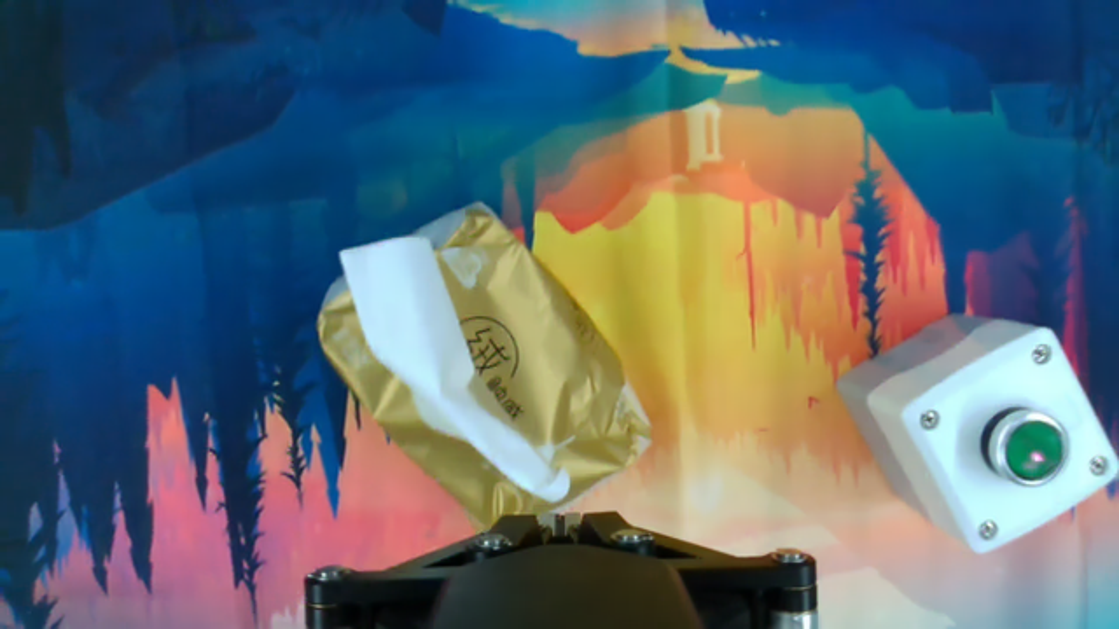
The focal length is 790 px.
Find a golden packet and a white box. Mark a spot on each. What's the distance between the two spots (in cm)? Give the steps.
Golden packet: pixel (481, 378), depth ≈ 32.1 cm
White box: pixel (979, 428), depth ≈ 31.5 cm
Offset across the image ≈ 20.0 cm
Depth offset = 32.1 - 31.5 = 0.6 cm
Distance = sqrt(offset across the image^2 + depth offset^2) = sqrt(20.0^2 + 0.6^2) = 20.0 cm
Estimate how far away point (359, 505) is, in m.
0.382
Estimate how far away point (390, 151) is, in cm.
36.8
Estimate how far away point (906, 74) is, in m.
0.373
